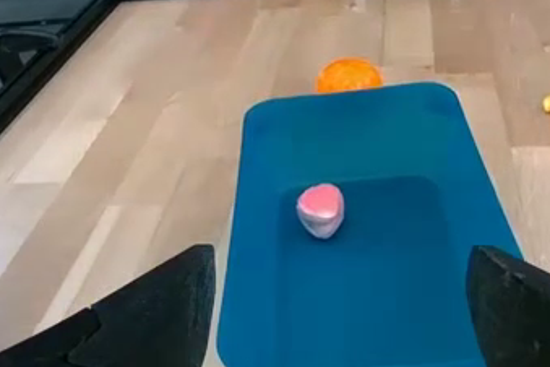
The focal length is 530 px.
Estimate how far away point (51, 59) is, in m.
0.546
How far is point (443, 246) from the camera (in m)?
0.307
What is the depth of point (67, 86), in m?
0.523
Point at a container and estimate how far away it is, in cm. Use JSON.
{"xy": [348, 349], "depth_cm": 26.5}
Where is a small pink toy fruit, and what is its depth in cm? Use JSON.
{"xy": [318, 205], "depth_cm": 31.1}
